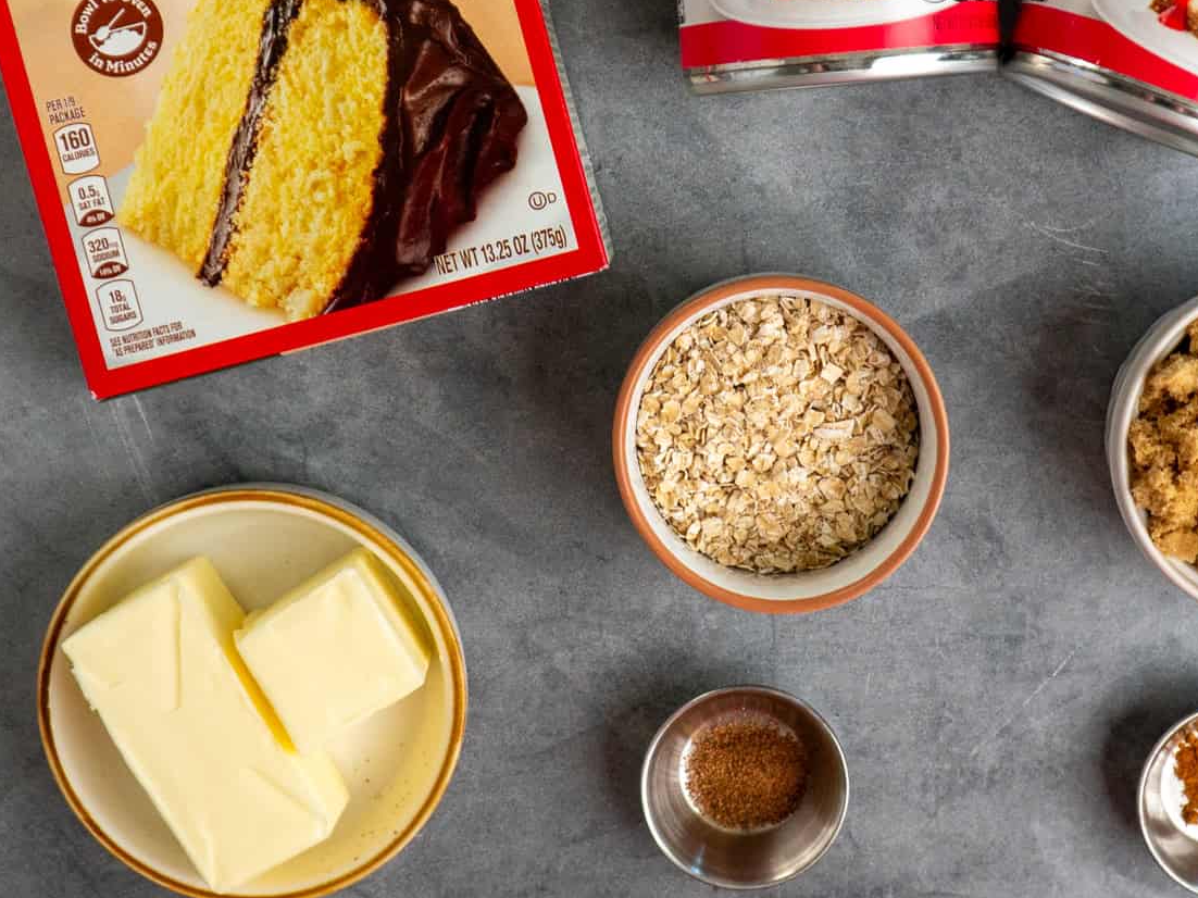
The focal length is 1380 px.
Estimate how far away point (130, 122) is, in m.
0.35
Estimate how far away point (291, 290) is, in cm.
35.8
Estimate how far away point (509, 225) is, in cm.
35.7
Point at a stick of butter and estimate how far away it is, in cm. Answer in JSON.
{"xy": [204, 727], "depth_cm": 37.1}
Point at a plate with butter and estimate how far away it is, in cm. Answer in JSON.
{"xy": [253, 694], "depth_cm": 37.5}
